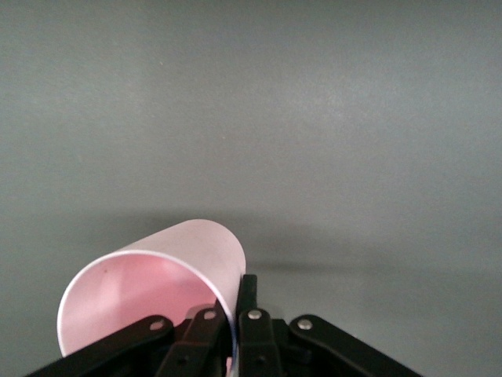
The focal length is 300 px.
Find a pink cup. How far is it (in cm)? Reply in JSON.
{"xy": [173, 272], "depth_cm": 20.2}
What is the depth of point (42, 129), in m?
0.275
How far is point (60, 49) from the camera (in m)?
0.267
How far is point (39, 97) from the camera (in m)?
0.272
